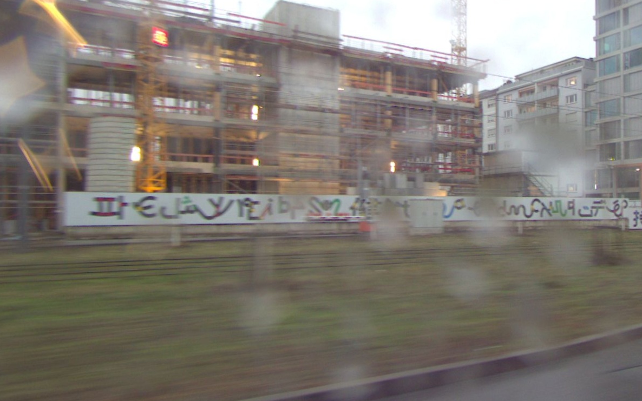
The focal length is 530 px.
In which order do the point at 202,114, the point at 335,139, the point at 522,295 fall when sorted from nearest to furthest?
the point at 522,295, the point at 202,114, the point at 335,139

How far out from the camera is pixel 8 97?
133ft

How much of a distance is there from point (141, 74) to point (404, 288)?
39.5 meters

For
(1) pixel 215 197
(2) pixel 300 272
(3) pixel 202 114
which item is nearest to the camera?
(2) pixel 300 272

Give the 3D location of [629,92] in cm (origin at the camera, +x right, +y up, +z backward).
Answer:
(4352, 1475, -6978)

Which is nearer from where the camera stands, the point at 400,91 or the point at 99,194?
the point at 99,194

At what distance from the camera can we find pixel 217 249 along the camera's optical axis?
63.8 ft

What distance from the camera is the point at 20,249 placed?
69.5 ft

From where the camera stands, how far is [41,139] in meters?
41.5

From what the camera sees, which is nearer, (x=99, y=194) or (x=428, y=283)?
(x=428, y=283)

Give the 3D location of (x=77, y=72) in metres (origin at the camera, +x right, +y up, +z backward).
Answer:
(-19.64, 10.04, -47.12)

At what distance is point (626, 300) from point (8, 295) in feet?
32.4

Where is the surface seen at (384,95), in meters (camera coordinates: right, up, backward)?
(6.20, 9.82, -51.53)

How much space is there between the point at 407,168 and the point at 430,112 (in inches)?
245

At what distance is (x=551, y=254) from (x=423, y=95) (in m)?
39.8

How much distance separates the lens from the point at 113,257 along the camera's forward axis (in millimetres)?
17078

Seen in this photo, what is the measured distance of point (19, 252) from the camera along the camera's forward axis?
63.8ft

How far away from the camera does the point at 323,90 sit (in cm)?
4932

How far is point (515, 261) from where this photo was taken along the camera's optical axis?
45.3 feet

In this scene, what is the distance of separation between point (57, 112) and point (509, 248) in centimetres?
3490

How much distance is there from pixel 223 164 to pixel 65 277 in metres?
33.9

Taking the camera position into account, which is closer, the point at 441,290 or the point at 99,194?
the point at 441,290

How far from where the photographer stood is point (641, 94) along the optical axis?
223 ft
